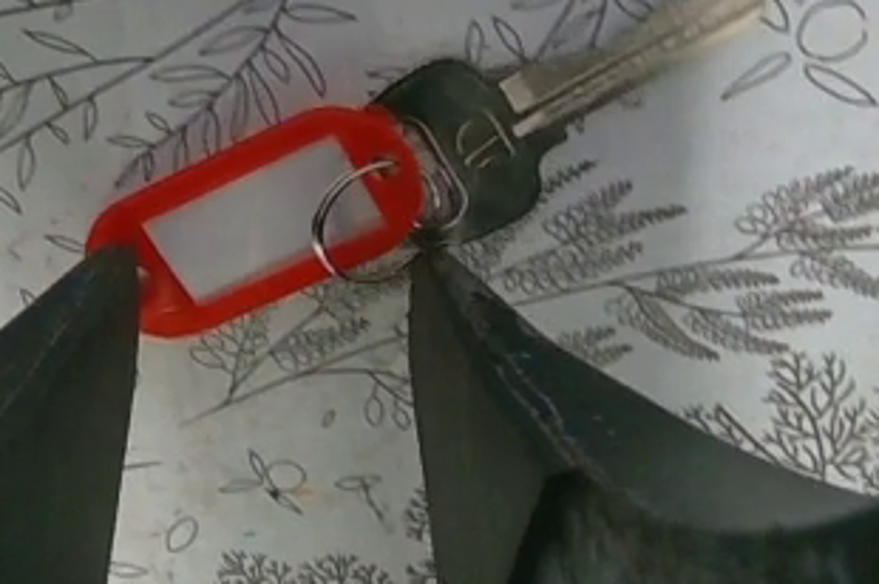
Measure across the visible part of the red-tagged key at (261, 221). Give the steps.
Real size ≈ 2.2 cm
Edge pixels: (226, 147), (294, 291)
Size in pixels = √((294 − 226)² + (291 − 147)²) = 159 px
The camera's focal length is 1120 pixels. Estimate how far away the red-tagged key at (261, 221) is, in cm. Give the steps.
Distance from the camera = focal length × real size ÷ size in pixels = 1120 × 2.2 ÷ 159 = 15.5 cm
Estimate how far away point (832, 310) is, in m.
0.149
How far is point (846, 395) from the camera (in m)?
0.154
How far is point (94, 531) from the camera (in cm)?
11.5
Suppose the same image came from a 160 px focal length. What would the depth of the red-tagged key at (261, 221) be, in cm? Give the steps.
Distance from the camera = focal length × real size ÷ size in pixels = 160 × 2.2 ÷ 159 = 2.2 cm
